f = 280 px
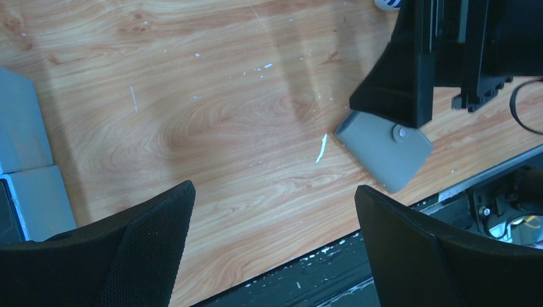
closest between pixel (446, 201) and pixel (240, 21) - pixel (240, 21)
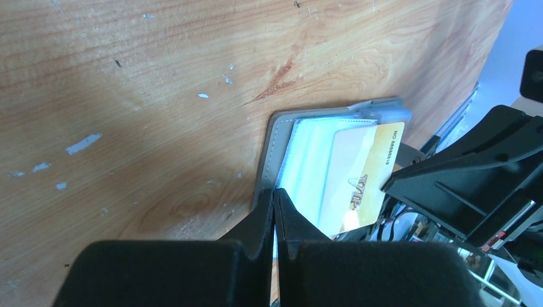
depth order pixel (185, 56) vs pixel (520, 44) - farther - pixel (520, 44)
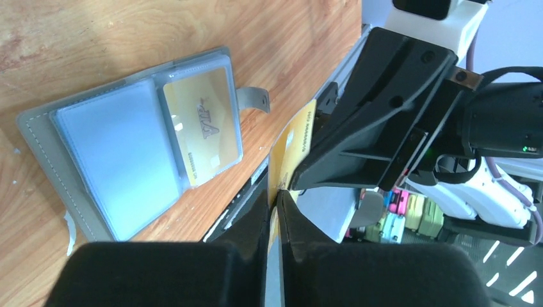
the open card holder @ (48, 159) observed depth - 5.6 inches
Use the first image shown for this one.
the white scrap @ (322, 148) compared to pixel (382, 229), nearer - pixel (382, 229)
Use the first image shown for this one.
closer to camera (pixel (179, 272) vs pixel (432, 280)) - pixel (432, 280)
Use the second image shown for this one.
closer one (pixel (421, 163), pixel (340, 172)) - pixel (340, 172)
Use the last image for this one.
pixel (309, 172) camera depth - 6.3 inches
